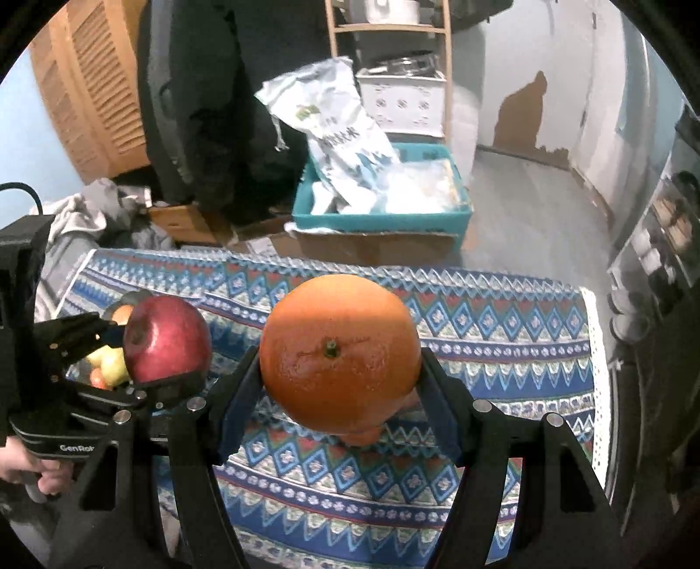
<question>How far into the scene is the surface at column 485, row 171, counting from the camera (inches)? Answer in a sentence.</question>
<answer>The distance between the lens and the surface at column 485, row 171 is 45.1 inches.</answer>
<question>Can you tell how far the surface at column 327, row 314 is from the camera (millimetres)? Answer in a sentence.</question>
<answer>The distance from the camera to the surface at column 327, row 314 is 93 millimetres.</answer>
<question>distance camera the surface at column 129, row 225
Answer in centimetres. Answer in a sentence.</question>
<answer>The camera is separated from the surface at column 129, row 225 by 78.8 centimetres.</answer>
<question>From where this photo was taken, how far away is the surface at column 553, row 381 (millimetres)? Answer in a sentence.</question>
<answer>From where the picture was taken, the surface at column 553, row 381 is about 246 millimetres away.</answer>
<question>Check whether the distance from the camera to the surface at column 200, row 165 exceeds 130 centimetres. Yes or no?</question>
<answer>no</answer>
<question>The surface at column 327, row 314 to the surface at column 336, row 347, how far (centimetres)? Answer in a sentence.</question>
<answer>The surface at column 327, row 314 and the surface at column 336, row 347 sit about 1.3 centimetres from each other.</answer>
